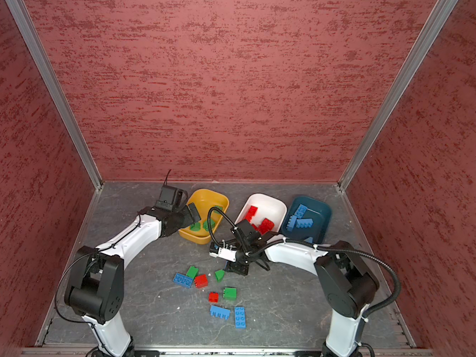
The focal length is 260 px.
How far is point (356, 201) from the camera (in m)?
1.178
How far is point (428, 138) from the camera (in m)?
0.787
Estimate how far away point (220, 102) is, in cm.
94.6
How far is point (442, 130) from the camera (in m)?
0.746
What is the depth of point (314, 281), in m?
0.930
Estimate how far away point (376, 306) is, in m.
0.507
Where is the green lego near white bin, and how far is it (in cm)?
(206, 224), 82.6 cm
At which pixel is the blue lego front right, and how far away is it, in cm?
(301, 223), 105.1 cm
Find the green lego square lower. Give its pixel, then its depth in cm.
(229, 293), 87.7 cm
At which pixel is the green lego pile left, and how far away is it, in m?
(192, 271), 0.922 m
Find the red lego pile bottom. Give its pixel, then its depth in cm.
(201, 281), 91.8 cm
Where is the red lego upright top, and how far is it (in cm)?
(266, 226), 105.0 cm
